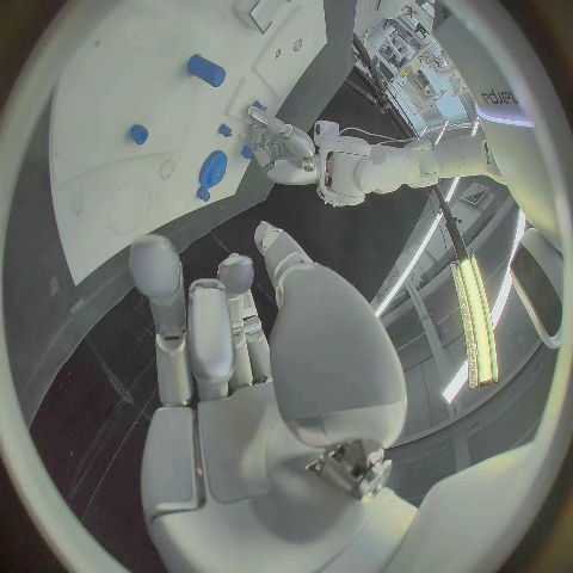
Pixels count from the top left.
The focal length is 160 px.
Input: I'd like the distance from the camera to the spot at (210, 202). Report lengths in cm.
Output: Its depth is about 33.2 centimetres.
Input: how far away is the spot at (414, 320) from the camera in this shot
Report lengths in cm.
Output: The depth is 209.6 centimetres.
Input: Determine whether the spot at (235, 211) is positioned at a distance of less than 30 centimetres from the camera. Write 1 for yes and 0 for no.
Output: 0
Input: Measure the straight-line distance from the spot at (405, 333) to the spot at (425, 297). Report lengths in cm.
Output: Best guess: 58.4 centimetres.
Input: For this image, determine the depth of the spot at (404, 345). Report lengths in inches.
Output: Around 81.7 inches.
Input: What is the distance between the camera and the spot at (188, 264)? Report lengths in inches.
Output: The camera is 27.8 inches from the spot at (188, 264).
